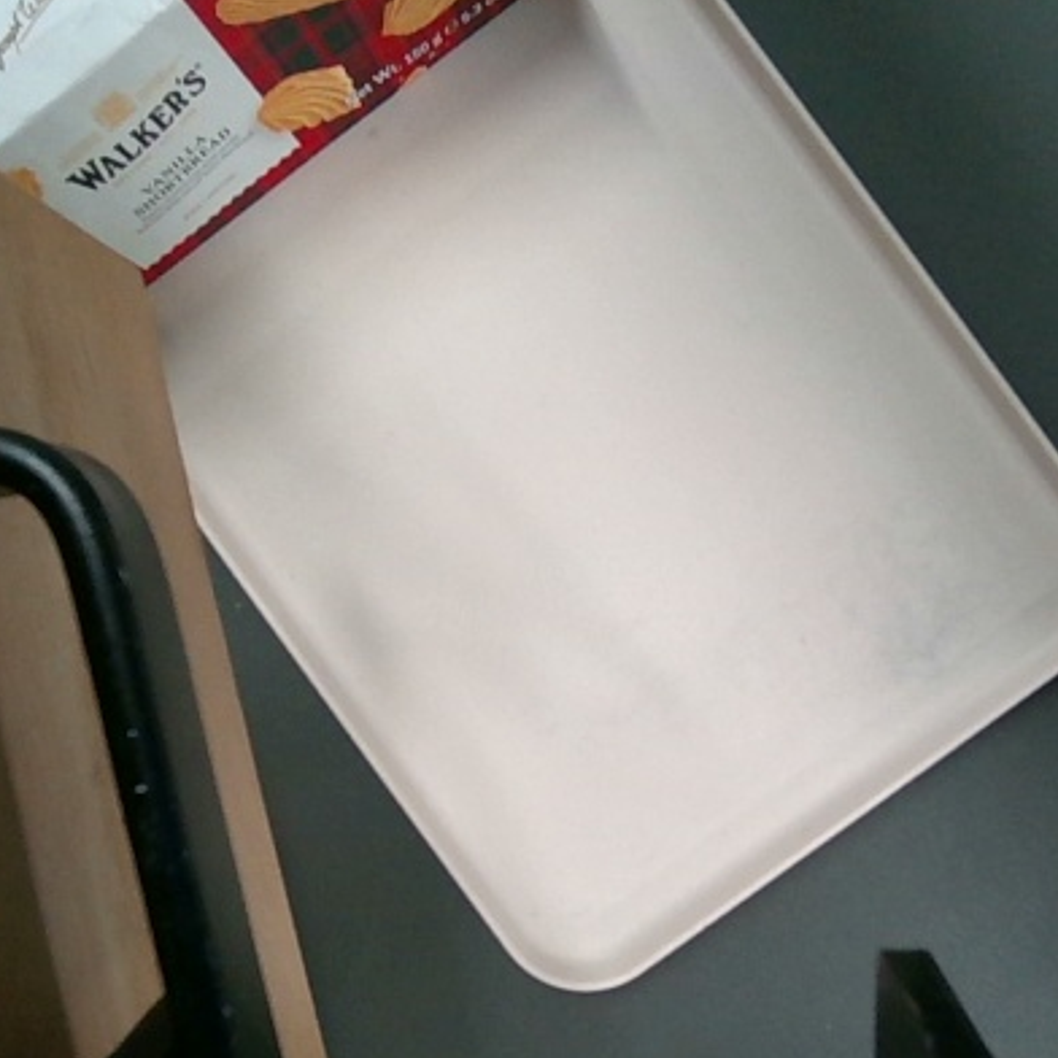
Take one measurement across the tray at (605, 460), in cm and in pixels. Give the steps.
Real span ≈ 31.5 cm
Opposite edges: (363, 125), (861, 811)
Apparent span = sqrt((861 - 363)^2 + (811 - 125)^2) = 848 px
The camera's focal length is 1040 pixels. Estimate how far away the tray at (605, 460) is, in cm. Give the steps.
Depth = focal length * real span / apparent span = 1040 * 31.5 / 848 = 38.6 cm
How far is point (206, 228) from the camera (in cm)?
38.0
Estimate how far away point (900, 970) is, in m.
0.129
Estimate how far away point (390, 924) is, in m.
0.394
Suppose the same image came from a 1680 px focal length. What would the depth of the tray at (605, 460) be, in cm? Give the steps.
Depth = focal length * real span / apparent span = 1680 * 31.5 / 848 = 62.4 cm
